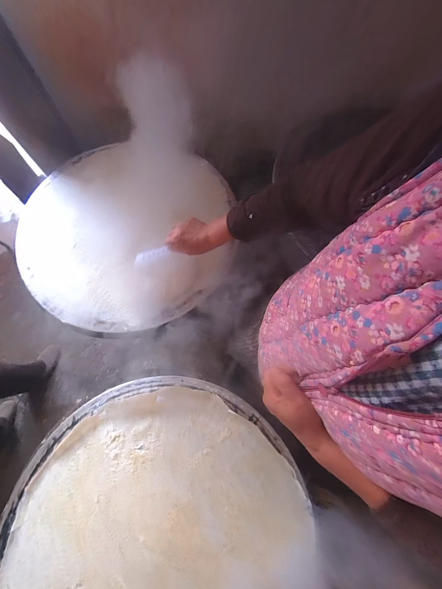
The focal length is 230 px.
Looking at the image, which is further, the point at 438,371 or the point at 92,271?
the point at 92,271

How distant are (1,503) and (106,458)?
4.055ft

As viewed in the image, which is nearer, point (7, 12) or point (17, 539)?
point (17, 539)

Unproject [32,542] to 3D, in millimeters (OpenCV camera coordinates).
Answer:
(-368, 484, 455)

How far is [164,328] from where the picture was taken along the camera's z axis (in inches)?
23.84

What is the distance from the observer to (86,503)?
18.73 inches

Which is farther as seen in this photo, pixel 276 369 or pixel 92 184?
pixel 92 184

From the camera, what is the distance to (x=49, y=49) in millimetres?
675

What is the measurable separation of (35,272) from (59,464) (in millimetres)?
473

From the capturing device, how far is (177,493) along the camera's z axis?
1.566ft

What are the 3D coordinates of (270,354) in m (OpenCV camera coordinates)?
(0.089, 0.108, 0.417)

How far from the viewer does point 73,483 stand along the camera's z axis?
19.13 inches

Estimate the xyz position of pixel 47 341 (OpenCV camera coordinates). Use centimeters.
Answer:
(-95.1, 25.6, 127.7)

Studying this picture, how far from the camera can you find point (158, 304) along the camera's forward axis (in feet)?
1.964

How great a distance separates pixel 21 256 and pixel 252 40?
2.400ft

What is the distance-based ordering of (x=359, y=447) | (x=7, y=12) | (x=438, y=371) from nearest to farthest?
(x=438, y=371) → (x=359, y=447) → (x=7, y=12)

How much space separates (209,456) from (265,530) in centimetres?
16.9

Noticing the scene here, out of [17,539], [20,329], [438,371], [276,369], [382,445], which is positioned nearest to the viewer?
[438,371]

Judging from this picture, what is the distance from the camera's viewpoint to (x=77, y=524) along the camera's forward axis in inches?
18.29

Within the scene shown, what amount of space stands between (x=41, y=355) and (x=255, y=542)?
1299 millimetres

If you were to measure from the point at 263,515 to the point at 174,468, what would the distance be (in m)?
0.201

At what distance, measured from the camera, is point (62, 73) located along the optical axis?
73.4cm

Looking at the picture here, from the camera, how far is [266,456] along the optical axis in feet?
1.690
